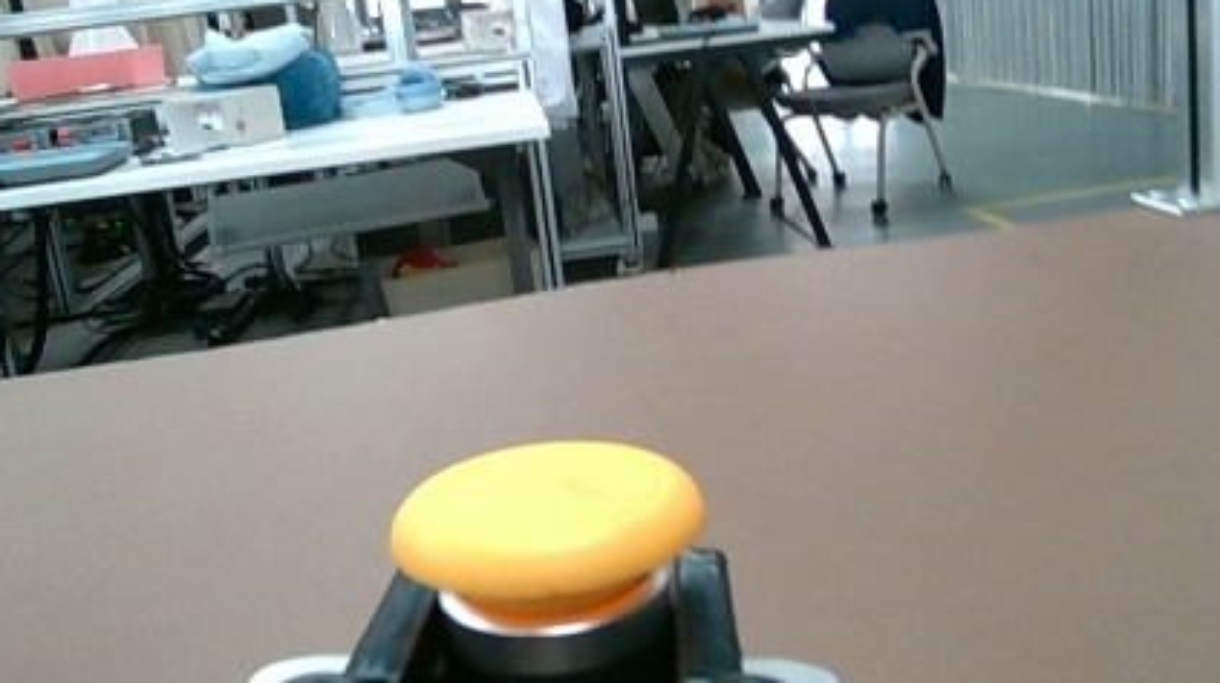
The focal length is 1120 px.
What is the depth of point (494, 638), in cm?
11.7
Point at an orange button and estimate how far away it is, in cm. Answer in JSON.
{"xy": [543, 531], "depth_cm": 11.9}
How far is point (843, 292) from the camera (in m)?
0.566
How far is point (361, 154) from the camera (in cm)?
174.3
